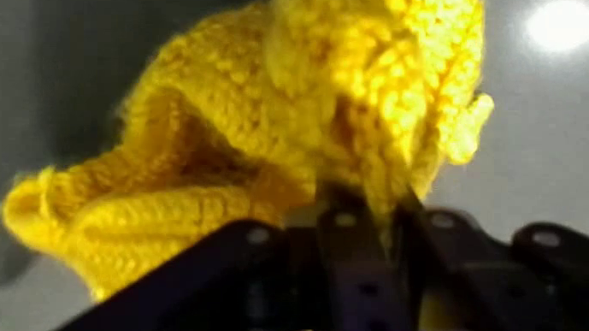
[INFO] Euclidean point 349,144–point 519,297 (m): 0.057
[INFO] camera distance difference point 263,243 vs point 401,313 (m): 0.023
[INFO] point 0,20/point 548,326 farther from lens: point 0,20
